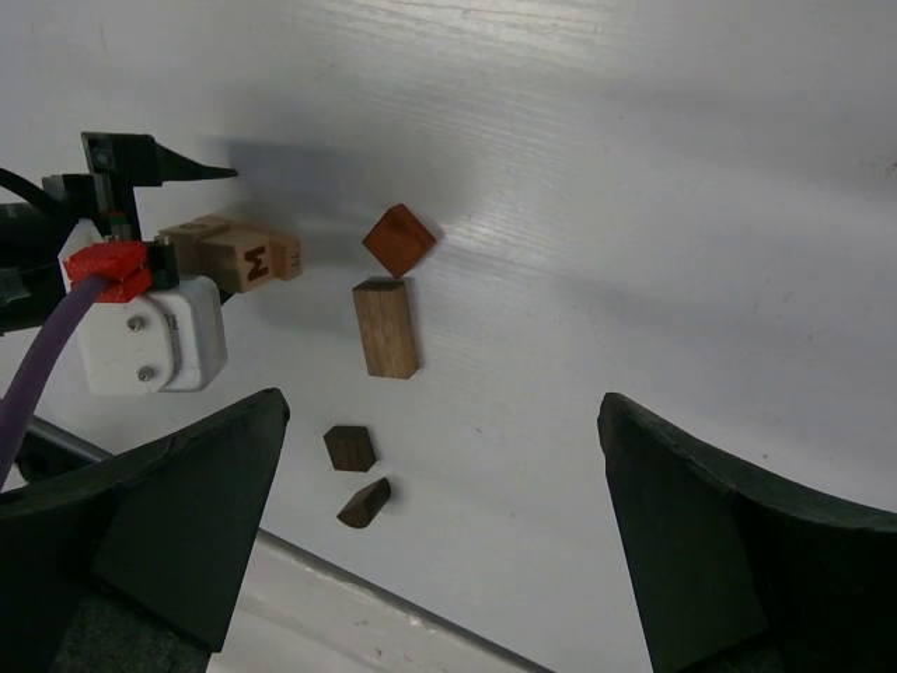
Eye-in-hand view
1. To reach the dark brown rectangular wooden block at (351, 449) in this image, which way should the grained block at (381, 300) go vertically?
down
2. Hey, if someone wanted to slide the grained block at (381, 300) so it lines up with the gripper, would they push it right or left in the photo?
right
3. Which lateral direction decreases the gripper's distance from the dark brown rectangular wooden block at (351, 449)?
left
